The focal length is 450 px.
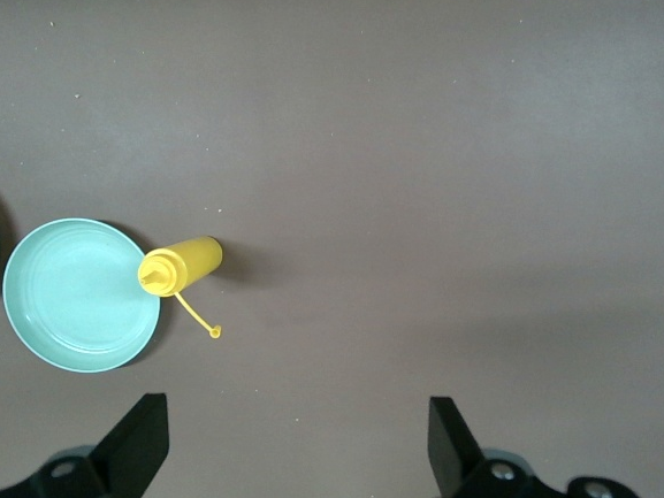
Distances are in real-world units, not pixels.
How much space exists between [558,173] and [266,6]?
1.339 ft

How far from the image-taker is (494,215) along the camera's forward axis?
1.815 ft

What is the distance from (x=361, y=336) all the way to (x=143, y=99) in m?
0.40

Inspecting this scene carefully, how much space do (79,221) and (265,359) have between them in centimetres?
28.8

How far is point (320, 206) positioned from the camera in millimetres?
556

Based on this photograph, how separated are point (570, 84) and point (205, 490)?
0.71 metres

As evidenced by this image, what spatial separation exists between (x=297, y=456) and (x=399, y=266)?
0.29 metres

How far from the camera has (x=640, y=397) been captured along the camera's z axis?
1.905 ft

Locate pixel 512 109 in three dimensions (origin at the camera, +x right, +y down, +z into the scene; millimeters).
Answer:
(219, -169, 535)

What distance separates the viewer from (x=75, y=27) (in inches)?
21.00

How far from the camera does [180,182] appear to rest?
557mm

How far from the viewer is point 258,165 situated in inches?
21.69

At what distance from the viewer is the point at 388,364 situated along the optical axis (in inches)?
22.89

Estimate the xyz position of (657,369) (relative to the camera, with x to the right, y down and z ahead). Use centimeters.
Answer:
(42.4, 15.7, 57.5)

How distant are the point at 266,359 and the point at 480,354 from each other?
0.28 metres

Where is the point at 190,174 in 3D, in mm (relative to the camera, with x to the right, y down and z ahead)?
(-177, -94, 555)

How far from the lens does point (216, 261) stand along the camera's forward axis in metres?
0.54

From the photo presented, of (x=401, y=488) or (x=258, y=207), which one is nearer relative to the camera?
(x=258, y=207)

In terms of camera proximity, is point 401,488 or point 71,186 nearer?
point 71,186

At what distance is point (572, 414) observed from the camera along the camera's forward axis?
0.59 meters
